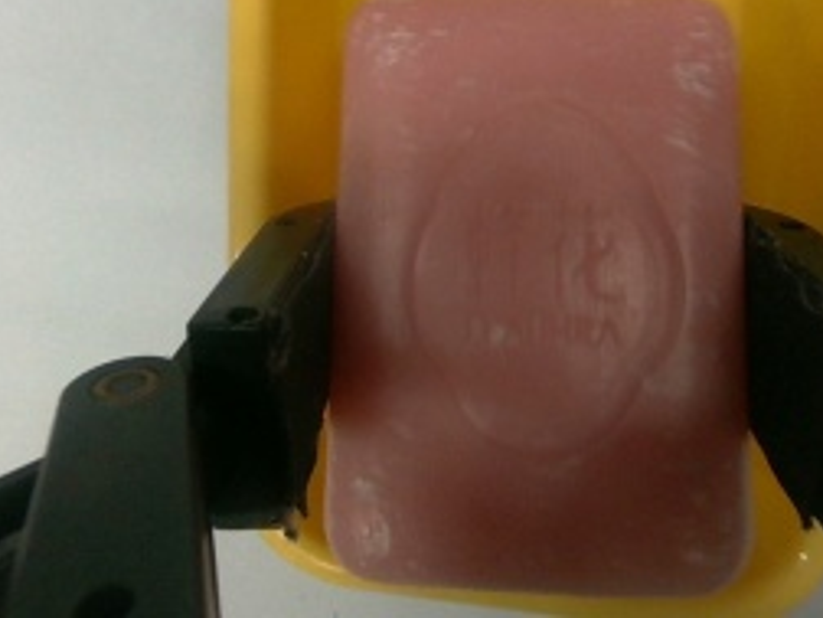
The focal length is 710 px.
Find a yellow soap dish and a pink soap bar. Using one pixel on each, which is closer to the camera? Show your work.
Yellow soap dish: at (808, 31), depth ≈ 10.4 cm
Pink soap bar: at (543, 289), depth ≈ 7.9 cm
Comparison: 7.9 < 10.4
Answer: pink soap bar
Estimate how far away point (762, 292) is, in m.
0.081
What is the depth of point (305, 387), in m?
0.075
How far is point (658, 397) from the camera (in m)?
0.078
